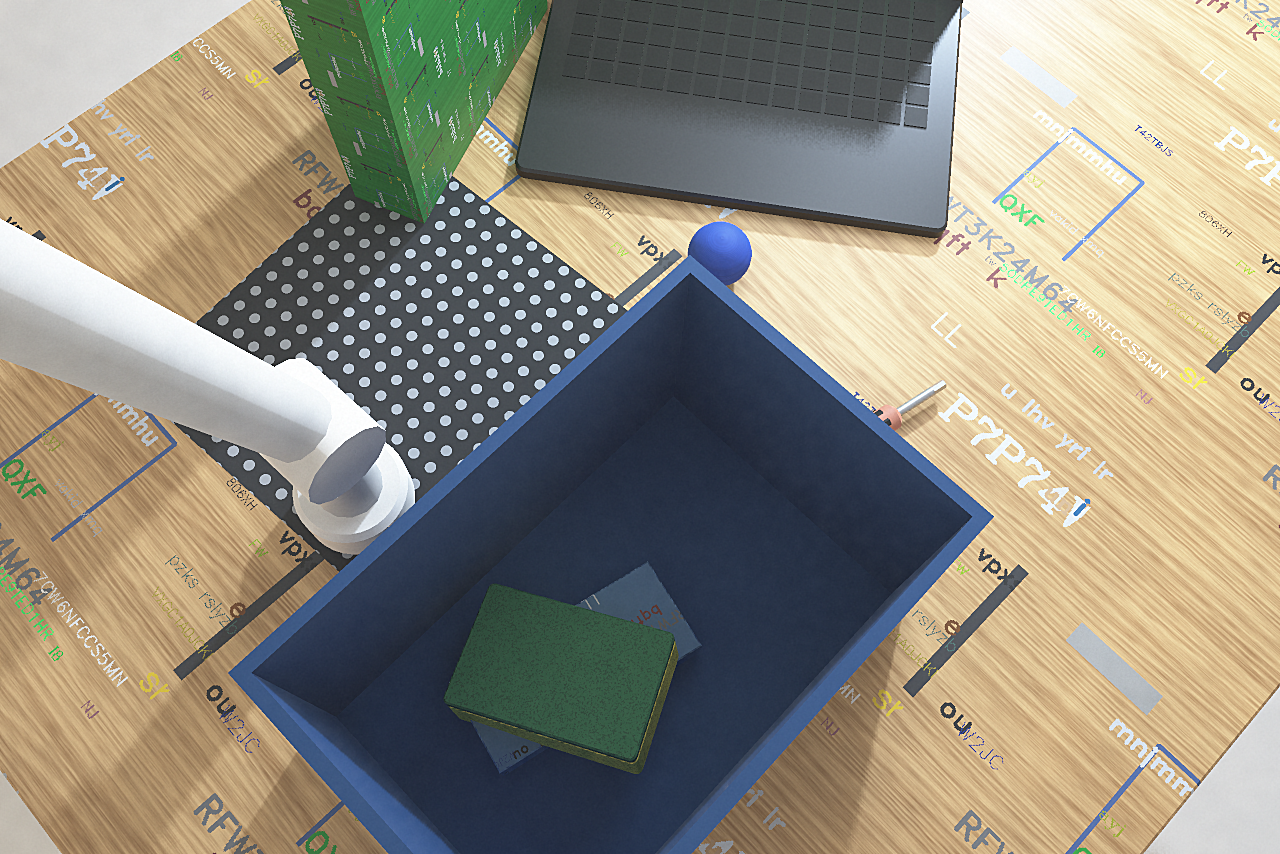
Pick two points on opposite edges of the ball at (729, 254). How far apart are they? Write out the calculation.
Actual span ~ 4.0 cm
Endpoints: (699, 230), (747, 269)
Span in the image = sqrt((747 - 699)**2 + (269 - 230)**2) = 62 px
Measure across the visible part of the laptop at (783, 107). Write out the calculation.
Actual span ~ 30.3 cm
Endpoints: (531, 90), (954, 119)
Span in the image = sqrt((954 - 531)**2 + (119 - 90)**2) = 424 px
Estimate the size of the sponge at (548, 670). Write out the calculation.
Actual span ~ 11.6 cm
Endpoints: (465, 644), (662, 706)
Span in the image = sqrt((662 - 465)**2 + (706 - 644)**2) = 207 px
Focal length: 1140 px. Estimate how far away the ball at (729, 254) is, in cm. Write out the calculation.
Distance = focal length * actual span / span in the image = 1140 * 4.0 / 62 = 73.5 cm
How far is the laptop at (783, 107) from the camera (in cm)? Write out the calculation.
Distance = focal length * actual span / span in the image = 1140 * 30.3 / 424 = 81.5 cm
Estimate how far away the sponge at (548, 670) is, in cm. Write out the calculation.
Distance = focal length * actual span / span in the image = 1140 * 11.6 / 207 = 63.9 cm
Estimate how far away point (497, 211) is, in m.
0.789
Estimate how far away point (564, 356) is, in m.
0.751
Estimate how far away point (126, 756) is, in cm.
65.5
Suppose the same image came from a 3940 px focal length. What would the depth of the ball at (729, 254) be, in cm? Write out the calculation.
Distance = focal length * actual span / span in the image = 3940 * 4.0 / 62 = 254.2 cm
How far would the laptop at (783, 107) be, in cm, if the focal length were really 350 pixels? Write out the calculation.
Distance = focal length * actual span / span in the image = 350 * 30.3 / 424 = 25.0 cm
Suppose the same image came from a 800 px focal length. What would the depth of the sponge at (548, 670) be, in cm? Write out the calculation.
Distance = focal length * actual span / span in the image = 800 * 11.6 / 207 = 44.8 cm
